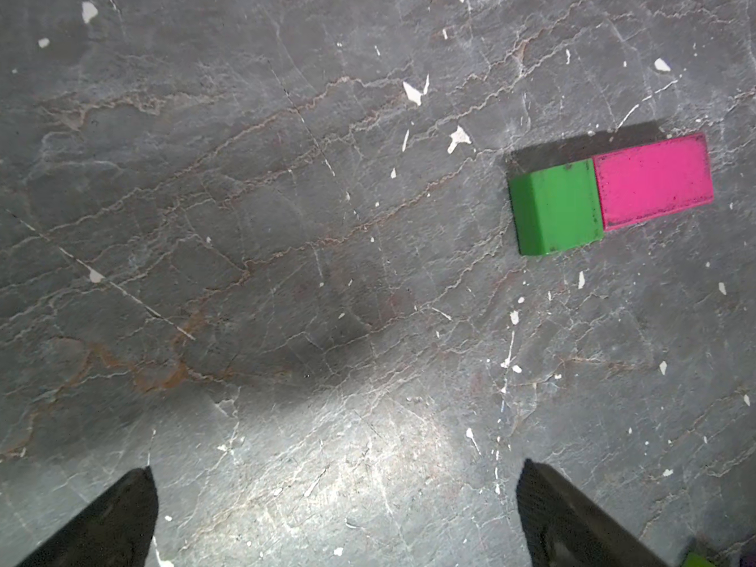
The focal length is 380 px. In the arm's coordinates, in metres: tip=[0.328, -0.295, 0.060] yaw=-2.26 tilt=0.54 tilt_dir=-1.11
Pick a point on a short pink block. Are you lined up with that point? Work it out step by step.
Short pink block: pixel (654, 181)
Spot straight below the gripper: (308, 428)
Error right in the image ≈ 0.141 m
Error up in the image ≈ 0.089 m
Image right, in the arm's axes = (cos(yaw), sin(yaw)) = (cos(-2.26), sin(-2.26)) = (-0.636, -0.772)
Image up, in the arm's axes = (-sin(yaw), cos(yaw)) = (0.772, -0.636)
Move = error right × image right + error up × image up = 0.141 × (-0.636, -0.772) + 0.089 × (0.772, -0.636) = (-0.021, -0.165) m
Goal = tip + move = (0.328, -0.295) + (-0.021, -0.165) = (0.307, -0.460) m
Distance to move = √((-0.021)² + (-0.165)²) = 0.166 m
Lined up (within 0.02 m)? 0.166 ≥ 0.02, so no
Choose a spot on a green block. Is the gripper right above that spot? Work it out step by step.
Green block: pixel (556, 197)
Spot straight below the gripper: (308, 428)
Error right in the image ≈ 0.092 m
Error up in the image ≈ 0.080 m
Image right, in the arm's axes = (cos(yaw), sin(yaw)) = (cos(-2.26), sin(-2.26)) = (-0.636, -0.772)
Image up, in the arm's axes = (-sin(yaw), cos(yaw)) = (0.772, -0.636)
Move = error right × image right + error up × image up = 0.092 × (-0.636, -0.772) + 0.080 × (0.772, -0.636) = (0.003, -0.122) m
Goal = tip + move = (0.328, -0.295) + (0.003, -0.122) = (0.331, -0.417) m
Distance to move = √(0.003² + (-0.122)²) = 0.122 m
Lined up (within 0.02 m)? 0.122 ≥ 0.02, so no
